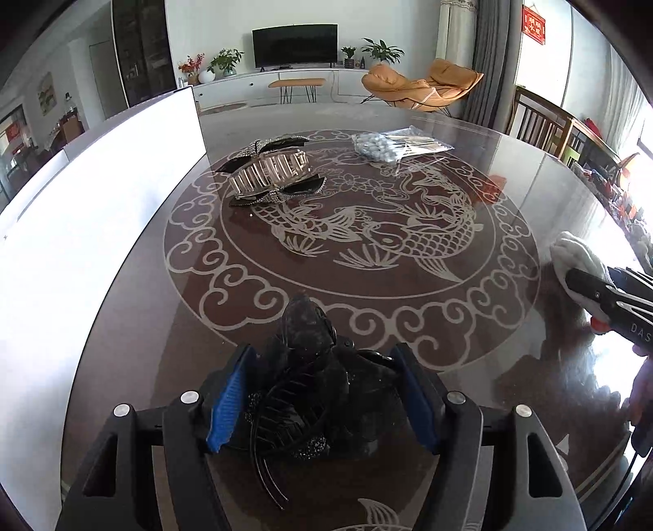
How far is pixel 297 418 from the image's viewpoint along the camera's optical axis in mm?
88

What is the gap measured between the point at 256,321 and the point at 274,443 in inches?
2.74

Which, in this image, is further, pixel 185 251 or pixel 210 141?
pixel 210 141

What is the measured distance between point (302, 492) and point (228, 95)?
298.8cm

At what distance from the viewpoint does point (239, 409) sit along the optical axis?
0.281 feet

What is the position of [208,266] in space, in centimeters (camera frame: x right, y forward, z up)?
(-7.7, 16.2, 1.2)

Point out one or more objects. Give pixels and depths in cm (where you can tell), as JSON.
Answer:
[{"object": "white container", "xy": [123, 184], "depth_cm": 15.0}, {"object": "black hair clip", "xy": [302, 368], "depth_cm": 9.4}, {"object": "television", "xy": [295, 45]}, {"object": "orange lounge chair", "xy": [420, 86], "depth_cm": 112.5}, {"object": "round glass-topped counter", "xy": [510, 172]}]

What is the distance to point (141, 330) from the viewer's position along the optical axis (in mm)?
133

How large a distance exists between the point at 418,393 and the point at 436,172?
252 mm

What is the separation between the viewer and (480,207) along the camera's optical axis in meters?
0.21

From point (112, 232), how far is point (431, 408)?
0.23m

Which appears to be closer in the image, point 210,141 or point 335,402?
point 335,402

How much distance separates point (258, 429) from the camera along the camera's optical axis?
0.09m

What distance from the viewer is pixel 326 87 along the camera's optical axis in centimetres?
196.7

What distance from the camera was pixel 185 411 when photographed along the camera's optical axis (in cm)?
6.4

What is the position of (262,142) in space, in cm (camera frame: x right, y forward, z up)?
(-4.3, 16.5, 10.6)

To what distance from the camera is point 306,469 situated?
92 mm

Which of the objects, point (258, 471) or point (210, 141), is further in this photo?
point (210, 141)
